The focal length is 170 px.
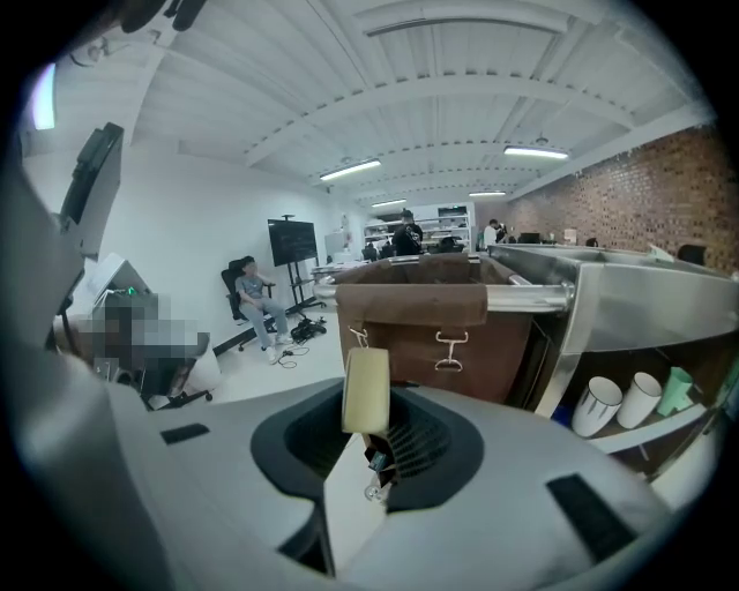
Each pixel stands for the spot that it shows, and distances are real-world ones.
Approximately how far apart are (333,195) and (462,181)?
346.7 centimetres

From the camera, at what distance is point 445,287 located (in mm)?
155

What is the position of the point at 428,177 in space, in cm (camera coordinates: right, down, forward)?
(149.4, -291.8, 381.5)

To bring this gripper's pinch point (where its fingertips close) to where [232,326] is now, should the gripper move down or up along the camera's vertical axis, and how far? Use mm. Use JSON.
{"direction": "down", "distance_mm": 457}

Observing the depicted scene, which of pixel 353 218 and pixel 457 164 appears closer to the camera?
pixel 457 164

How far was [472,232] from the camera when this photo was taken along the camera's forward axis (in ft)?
13.48

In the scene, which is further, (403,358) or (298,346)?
(298,346)

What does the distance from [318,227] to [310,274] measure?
1.17 meters

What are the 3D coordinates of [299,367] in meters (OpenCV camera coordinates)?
(-0.802, 0.861, 1.820)

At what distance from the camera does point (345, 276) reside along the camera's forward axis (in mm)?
352

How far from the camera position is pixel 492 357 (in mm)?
171

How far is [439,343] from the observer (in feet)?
0.63

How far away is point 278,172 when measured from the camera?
9.436 feet

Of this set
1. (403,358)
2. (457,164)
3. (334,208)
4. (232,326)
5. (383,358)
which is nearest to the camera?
(383,358)

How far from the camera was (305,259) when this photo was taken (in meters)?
3.40

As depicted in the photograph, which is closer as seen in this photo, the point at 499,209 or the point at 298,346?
the point at 298,346

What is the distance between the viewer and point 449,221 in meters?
4.32

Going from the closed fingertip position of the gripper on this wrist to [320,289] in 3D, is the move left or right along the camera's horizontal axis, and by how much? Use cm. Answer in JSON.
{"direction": "left", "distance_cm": 6.2}

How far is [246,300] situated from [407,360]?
2.50m

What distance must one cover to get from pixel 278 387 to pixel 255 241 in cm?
231.1

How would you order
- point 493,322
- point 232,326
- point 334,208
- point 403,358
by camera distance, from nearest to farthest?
point 493,322, point 403,358, point 232,326, point 334,208

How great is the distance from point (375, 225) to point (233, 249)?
3462 mm

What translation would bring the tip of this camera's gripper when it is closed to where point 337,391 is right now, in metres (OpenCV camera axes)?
(-0.010, -0.002, -0.025)

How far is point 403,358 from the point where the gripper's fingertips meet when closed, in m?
0.13

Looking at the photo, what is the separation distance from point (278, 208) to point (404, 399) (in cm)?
376.0

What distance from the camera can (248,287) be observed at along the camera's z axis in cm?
211.6

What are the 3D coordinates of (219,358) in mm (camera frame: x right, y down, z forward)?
(-2118, 935, 1925)
